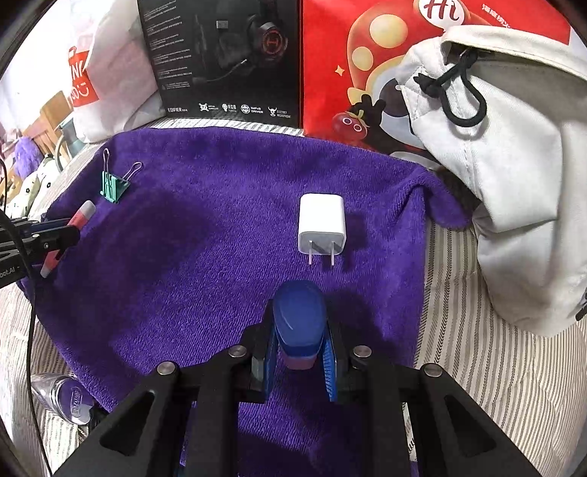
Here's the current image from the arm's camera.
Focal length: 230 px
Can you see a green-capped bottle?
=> no
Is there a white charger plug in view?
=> yes
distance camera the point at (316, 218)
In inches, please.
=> 5.1 inches from the camera.
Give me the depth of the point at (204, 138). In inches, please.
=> Approximately 7.1 inches.
